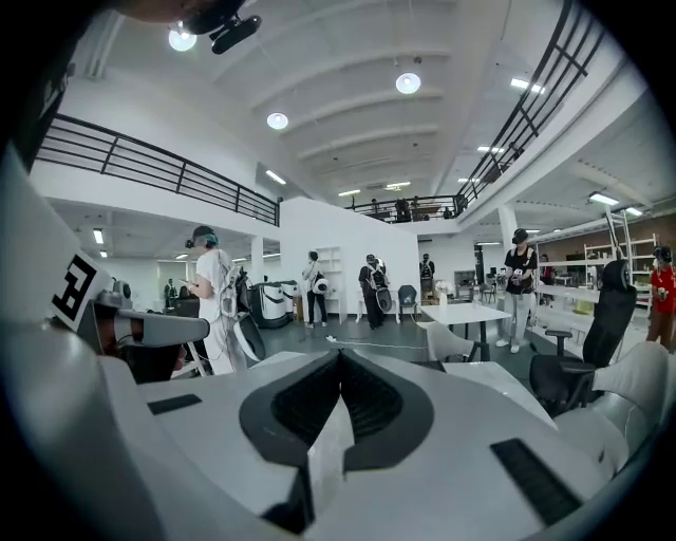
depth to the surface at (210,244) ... 1.15 metres
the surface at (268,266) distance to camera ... 6.44 metres
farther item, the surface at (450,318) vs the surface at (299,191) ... the surface at (299,191)
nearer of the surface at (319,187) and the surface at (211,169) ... the surface at (211,169)
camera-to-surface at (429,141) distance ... 4.76 metres
